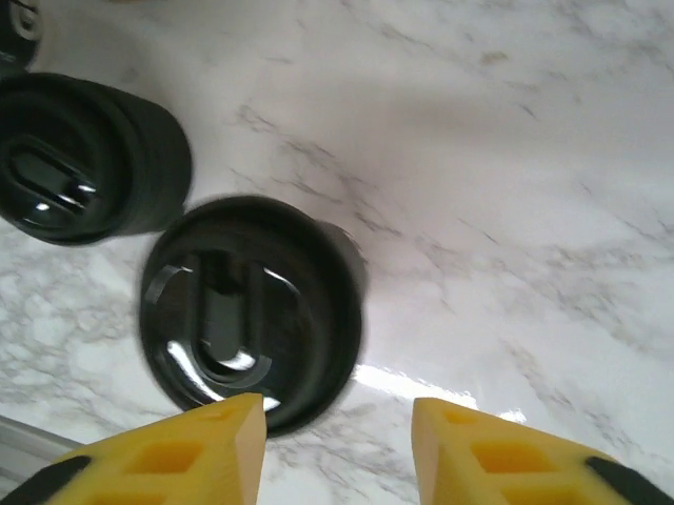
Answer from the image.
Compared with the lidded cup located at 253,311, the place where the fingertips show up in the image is lower.
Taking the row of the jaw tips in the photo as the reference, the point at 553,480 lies below it.
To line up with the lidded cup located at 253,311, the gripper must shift left.
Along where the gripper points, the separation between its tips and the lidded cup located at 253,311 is 44mm.
